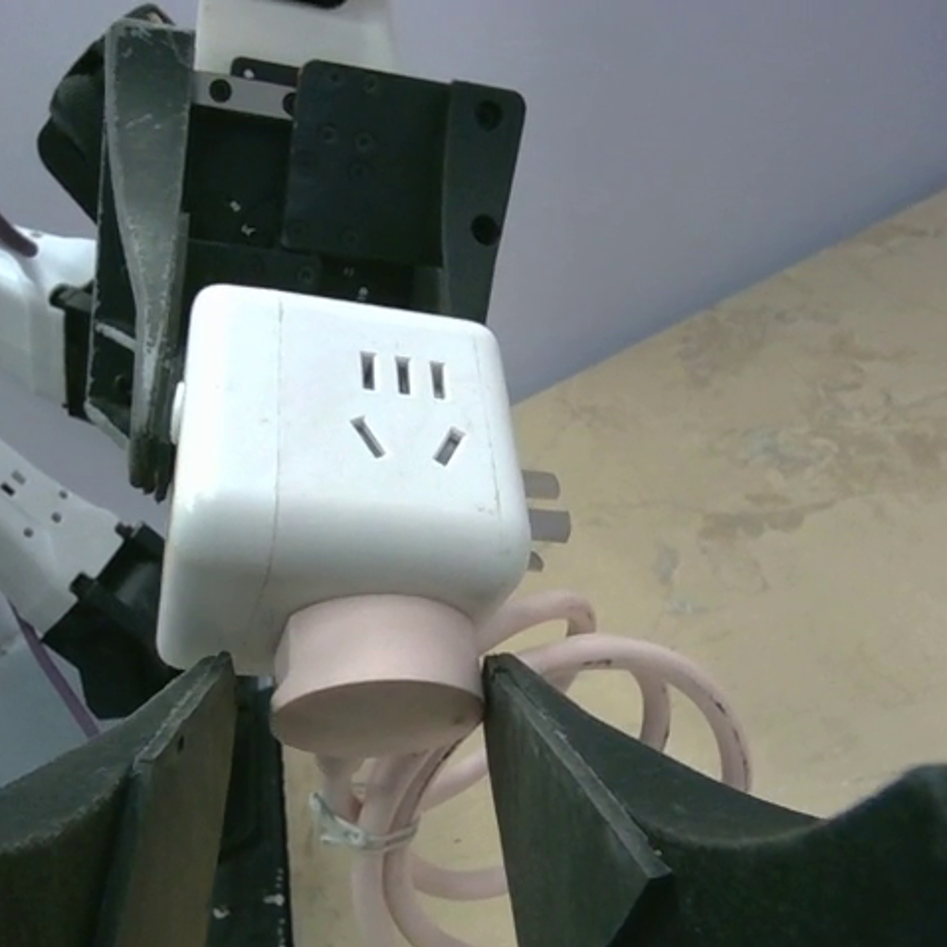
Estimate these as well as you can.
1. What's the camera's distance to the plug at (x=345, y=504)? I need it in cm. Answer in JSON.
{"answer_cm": 12.9}
